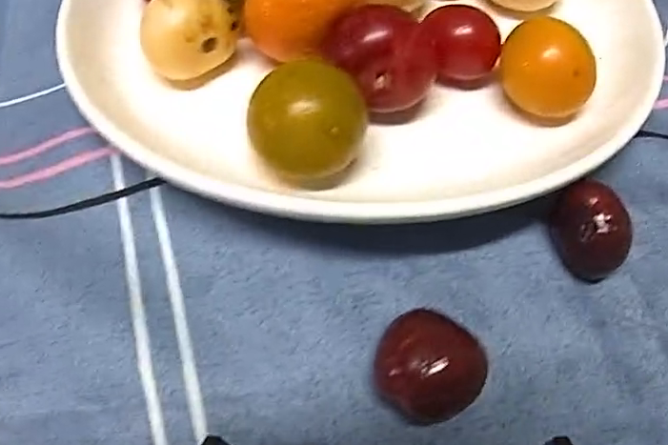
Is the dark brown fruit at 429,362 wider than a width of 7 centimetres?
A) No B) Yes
A) No
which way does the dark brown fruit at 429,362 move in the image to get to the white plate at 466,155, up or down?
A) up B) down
A) up
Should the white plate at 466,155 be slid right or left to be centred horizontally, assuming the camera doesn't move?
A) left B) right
A) left
